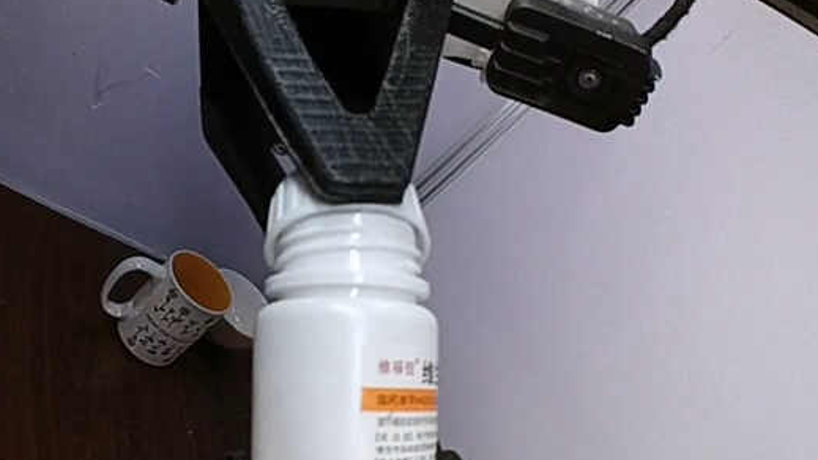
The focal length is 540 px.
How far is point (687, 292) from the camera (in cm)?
56.4
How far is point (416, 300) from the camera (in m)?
0.088
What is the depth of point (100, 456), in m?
0.433
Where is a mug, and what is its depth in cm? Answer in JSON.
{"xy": [186, 295], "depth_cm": 52.9}
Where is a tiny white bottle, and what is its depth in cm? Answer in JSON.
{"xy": [344, 422], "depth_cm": 7.3}
